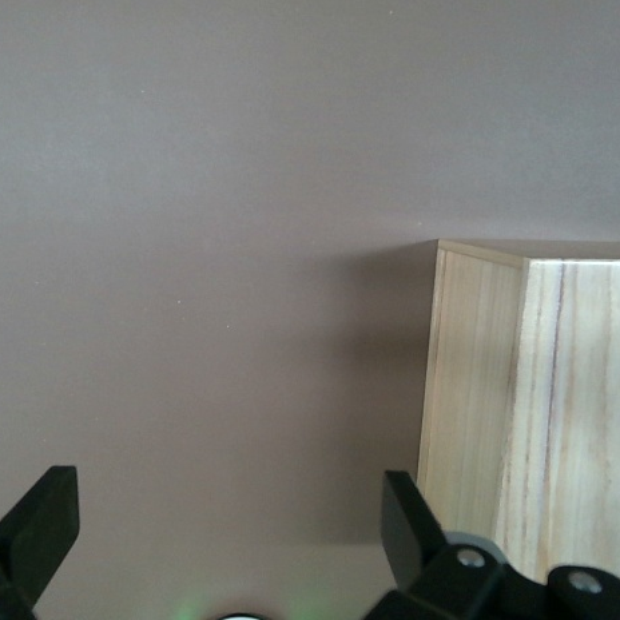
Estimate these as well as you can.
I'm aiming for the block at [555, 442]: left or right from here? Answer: right
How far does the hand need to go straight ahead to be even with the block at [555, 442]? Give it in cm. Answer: 26.9
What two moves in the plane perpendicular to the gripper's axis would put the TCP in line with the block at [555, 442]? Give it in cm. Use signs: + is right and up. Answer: 25.9, -7.9
